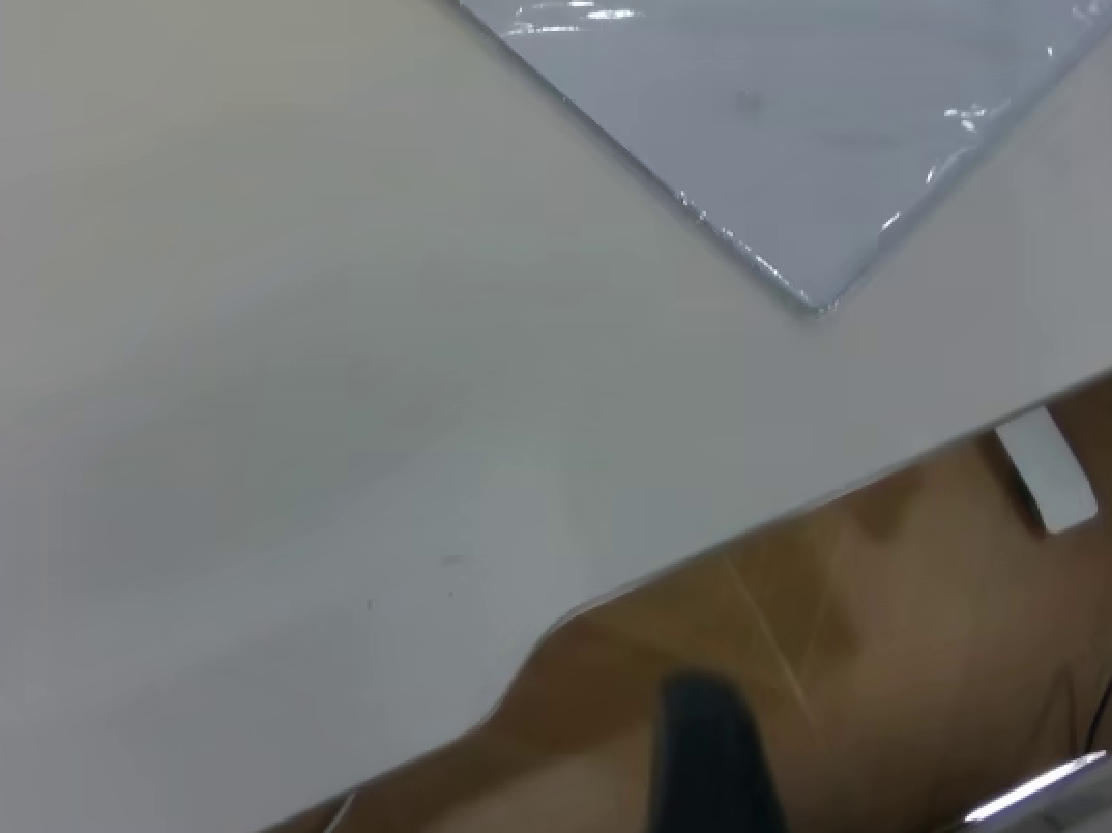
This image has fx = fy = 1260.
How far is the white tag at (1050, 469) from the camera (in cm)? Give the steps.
Actual size ≈ 6.1 cm
Endpoints: (1026, 482), (1074, 457)
Size in pixels = sqrt((1074 - 1026)^2 + (482 - 457)^2) = 54 px
Depth = focal length * actual size / size in pixels = 1260 * 6.1 / 54 = 142.3 cm
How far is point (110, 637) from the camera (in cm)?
46.0
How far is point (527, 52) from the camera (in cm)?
53.8
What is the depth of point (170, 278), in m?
0.502
